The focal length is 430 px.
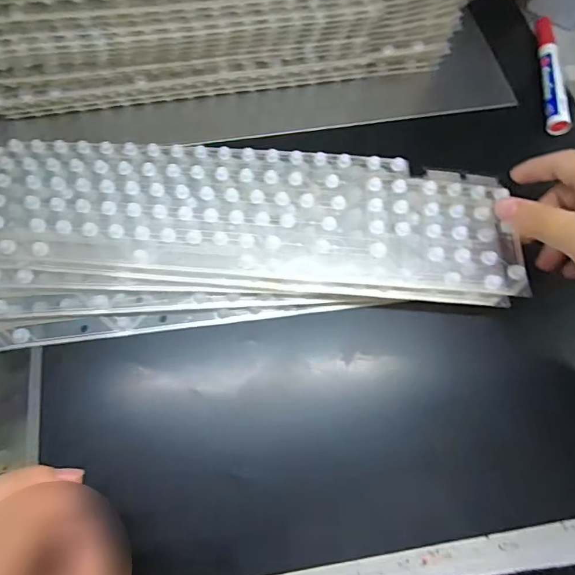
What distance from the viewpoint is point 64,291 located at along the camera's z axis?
0.304 meters

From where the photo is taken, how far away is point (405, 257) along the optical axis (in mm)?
320

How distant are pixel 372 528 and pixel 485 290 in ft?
0.583

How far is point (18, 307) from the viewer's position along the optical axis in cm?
30.0

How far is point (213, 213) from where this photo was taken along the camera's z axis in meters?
0.321

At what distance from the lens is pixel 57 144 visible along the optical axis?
13.51 inches

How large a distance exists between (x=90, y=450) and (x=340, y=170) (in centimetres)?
27.1

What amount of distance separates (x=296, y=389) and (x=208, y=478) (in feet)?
0.264

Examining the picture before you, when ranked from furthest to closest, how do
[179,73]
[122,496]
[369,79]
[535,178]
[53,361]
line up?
[369,79], [179,73], [535,178], [53,361], [122,496]

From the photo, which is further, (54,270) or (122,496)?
(54,270)

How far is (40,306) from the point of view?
302 mm

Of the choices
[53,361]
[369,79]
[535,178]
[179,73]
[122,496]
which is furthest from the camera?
[369,79]

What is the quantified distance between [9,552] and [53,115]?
348 millimetres

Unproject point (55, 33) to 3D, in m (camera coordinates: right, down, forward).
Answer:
(-0.172, -0.188, 0.311)

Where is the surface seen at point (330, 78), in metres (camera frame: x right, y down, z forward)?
(0.039, -0.196, 0.411)

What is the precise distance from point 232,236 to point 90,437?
0.544 ft

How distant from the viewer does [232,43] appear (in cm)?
35.4

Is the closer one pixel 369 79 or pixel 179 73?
pixel 179 73

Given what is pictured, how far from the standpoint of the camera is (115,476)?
0.873 feet

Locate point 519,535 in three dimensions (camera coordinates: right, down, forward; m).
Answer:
(0.142, 0.153, 0.278)

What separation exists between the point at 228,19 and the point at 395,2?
0.137 m

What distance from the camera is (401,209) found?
0.336 meters

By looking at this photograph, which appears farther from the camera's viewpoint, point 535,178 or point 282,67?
point 282,67
